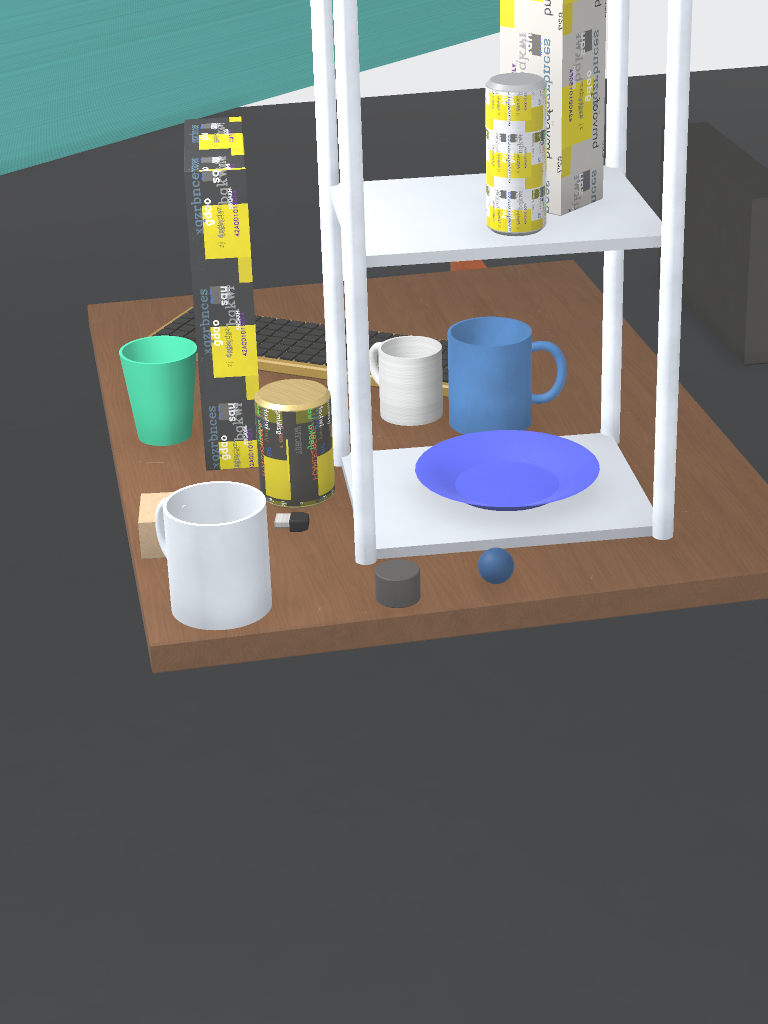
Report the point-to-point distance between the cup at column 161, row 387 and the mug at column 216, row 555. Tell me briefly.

40 centimetres or so.

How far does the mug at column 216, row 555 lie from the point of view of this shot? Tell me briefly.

Looks like 174 centimetres.

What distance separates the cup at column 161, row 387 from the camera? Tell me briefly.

It's roughly 210 centimetres from the lens.

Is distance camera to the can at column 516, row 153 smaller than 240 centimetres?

yes

